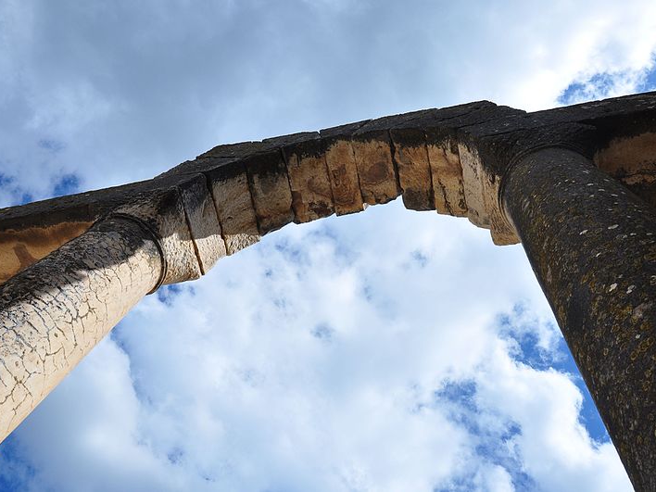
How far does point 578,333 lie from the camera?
8.38 feet

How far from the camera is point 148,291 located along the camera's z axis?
15.9 ft

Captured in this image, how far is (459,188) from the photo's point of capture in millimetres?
5998

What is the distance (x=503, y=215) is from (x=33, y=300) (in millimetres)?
3450

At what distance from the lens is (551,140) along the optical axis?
4535 mm

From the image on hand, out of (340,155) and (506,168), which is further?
(340,155)

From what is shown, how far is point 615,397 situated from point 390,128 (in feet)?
14.3

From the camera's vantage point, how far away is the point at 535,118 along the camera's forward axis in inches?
205

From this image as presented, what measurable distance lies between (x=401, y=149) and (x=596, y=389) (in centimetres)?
412

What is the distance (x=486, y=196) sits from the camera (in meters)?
5.34

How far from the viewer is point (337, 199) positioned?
666 centimetres

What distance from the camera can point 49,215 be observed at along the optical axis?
5806mm

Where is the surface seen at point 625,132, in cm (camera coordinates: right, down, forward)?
(242, -92, 483)

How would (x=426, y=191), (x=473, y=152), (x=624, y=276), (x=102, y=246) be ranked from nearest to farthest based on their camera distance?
(x=624, y=276) < (x=102, y=246) < (x=473, y=152) < (x=426, y=191)

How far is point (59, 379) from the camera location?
343 cm

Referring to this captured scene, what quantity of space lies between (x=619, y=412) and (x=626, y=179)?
336 cm

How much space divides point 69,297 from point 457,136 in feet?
12.0

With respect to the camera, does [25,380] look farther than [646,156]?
No

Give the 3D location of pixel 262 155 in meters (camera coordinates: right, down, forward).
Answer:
(-0.68, -0.94, 6.21)

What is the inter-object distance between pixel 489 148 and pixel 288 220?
8.37 feet

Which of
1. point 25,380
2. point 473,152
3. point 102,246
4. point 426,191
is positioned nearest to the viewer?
point 25,380

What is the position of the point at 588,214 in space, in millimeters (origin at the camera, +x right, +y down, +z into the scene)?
(1358, -164, 3101)

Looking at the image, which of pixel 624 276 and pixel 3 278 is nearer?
pixel 624 276
